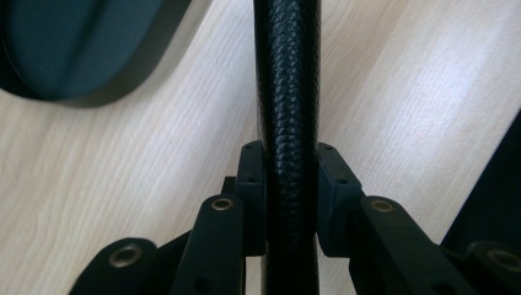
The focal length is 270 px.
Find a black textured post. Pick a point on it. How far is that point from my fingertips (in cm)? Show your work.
Where the fingertips would meet: pixel (283, 165), depth ~ 11.4 cm
Black textured post: pixel (286, 17), depth ~ 8.1 cm
Forward = object depth - fingertip depth = 8.1 - 11.4 = -3.3 cm
Right of the fingertips ~ -0.2 cm
Down from the fingertips ~ -4.7 cm
Distance = sqrt(forward**2 + right**2 + down**2) = sqrt((-3.3)**2 + (-0.2)**2 + (-4.7)**2) = 5.7 cm
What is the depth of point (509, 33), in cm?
16.9
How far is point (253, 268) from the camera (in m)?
0.192
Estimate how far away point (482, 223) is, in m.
0.171
